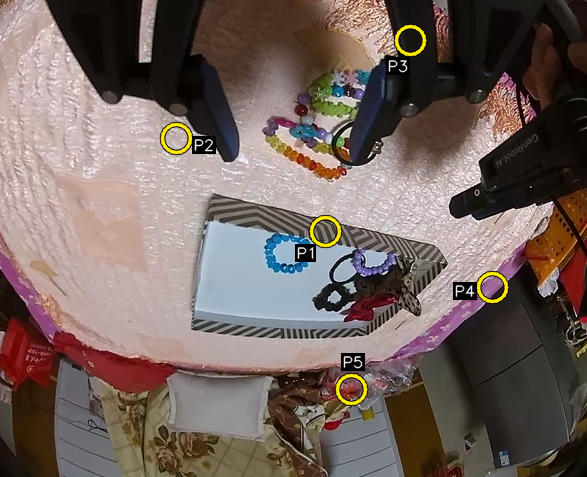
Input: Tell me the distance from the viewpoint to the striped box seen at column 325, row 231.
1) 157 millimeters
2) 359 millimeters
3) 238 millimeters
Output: 3) 238 millimeters
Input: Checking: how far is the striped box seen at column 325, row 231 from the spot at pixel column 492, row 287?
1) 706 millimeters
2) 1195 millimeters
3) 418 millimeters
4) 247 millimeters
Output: 1) 706 millimeters
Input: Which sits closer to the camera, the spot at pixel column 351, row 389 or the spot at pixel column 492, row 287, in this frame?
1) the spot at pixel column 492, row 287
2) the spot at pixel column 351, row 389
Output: 1) the spot at pixel column 492, row 287
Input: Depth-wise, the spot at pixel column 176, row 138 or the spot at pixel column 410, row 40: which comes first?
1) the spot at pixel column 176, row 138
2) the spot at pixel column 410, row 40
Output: 2) the spot at pixel column 410, row 40
